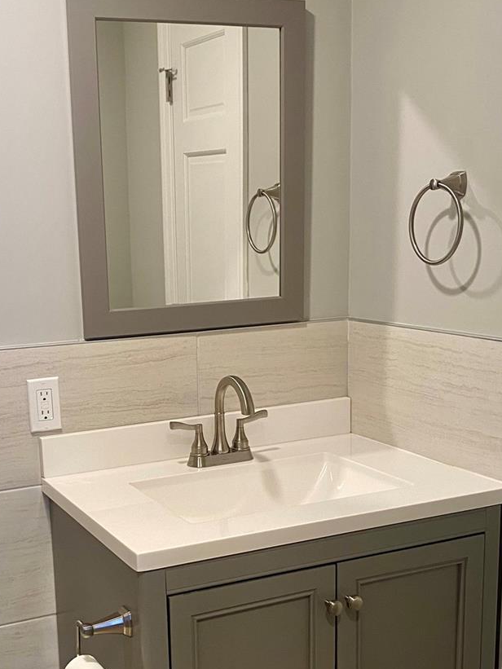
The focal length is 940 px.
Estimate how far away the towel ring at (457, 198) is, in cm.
188.0
